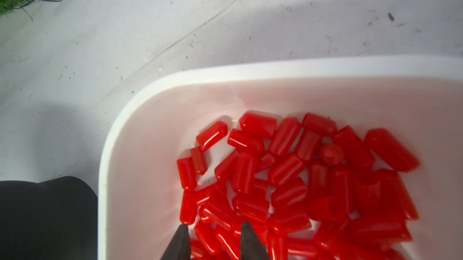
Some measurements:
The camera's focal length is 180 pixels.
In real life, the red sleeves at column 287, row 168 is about 23 mm long.
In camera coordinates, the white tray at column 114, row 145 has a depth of 86 mm.
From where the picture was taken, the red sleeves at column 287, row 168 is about 111 mm away.
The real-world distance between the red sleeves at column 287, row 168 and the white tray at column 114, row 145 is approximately 97 mm.
